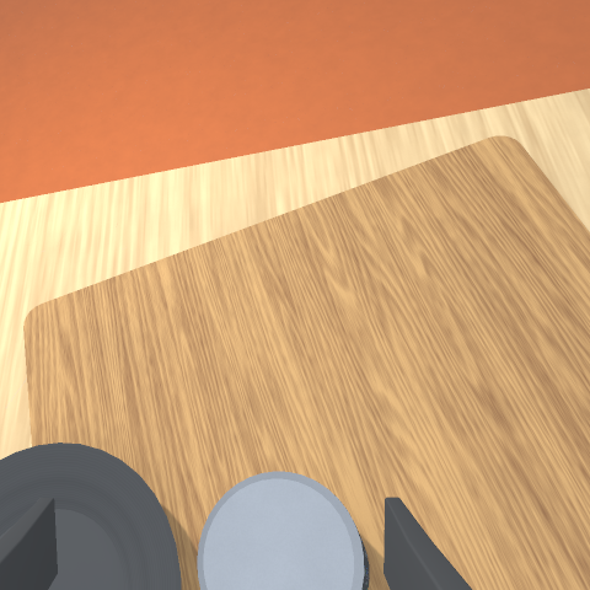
Q: left or right to line up w/ the can seen at (282, 538)? Reply in plain English.
A: Easy: right.
Q: How distant is the surface at (15, 360) from the gripper fingertips, in millimetres? Reply in plain English.
A: It measures 342 millimetres.
Q: Check whether the surface at (20, 462) sits less than 100 millimetres away from the jaw tips. Reply YES or NO.
A: NO.
Q: Give me the side offset to the surface at (110, 390), measured from the fingertips. Measure in millimetres. Reply in plain English.
A: Estimate: 99 millimetres to the left.
Q: How far into the scene is the can seen at (282, 538), counting from the camera, in millimetres? Reply in plain English.
A: Roughly 239 millimetres.
Q: How much do I need to move up or down, in my own frame, to center the gripper on the can seen at (282, 538), in millimetres? Reply in plain English.
A: Offset is 45 millimetres down.
Q: Please estimate how far the surface at (110, 390) lies ahead of the gripper tips along its pointing axis. Measure in millimetres. Reply in plain English.
A: The surface at (110, 390) is 254 millimetres ahead.
